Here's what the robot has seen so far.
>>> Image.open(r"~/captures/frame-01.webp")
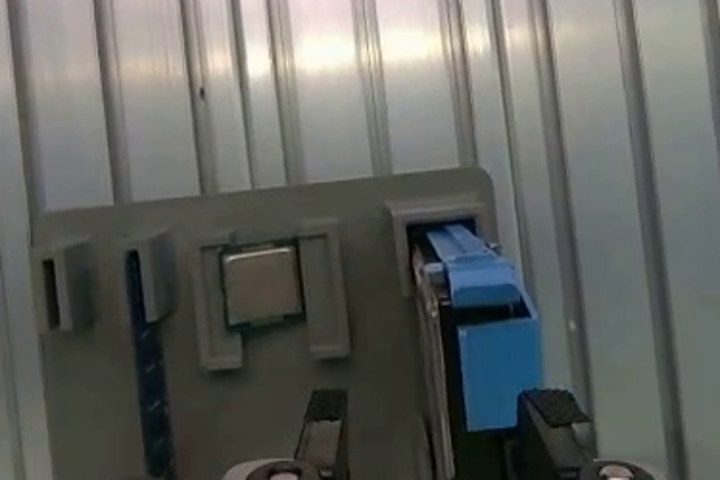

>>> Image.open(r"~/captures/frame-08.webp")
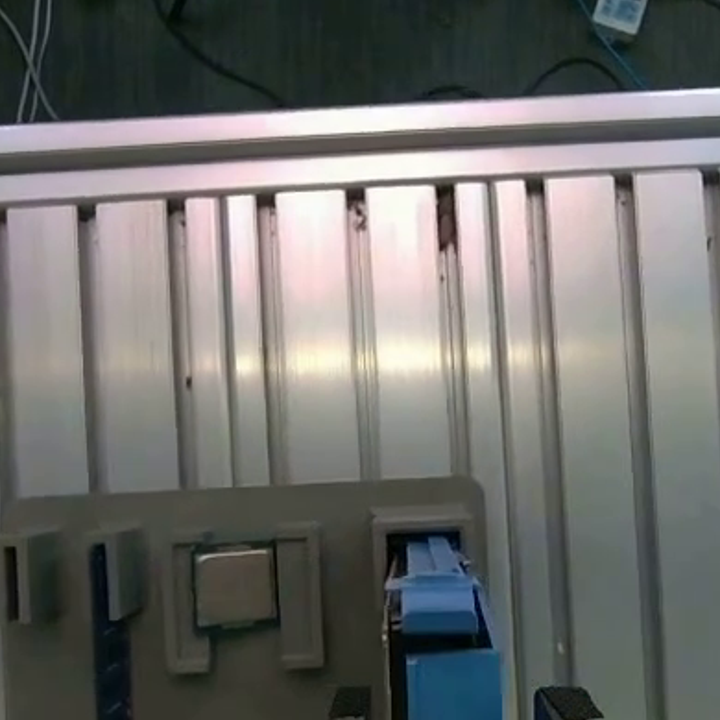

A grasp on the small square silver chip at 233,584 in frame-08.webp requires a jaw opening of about 1.3 in.
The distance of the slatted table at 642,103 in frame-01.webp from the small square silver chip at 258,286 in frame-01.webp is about 7.7 in.
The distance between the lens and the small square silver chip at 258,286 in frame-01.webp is 13.0 in.
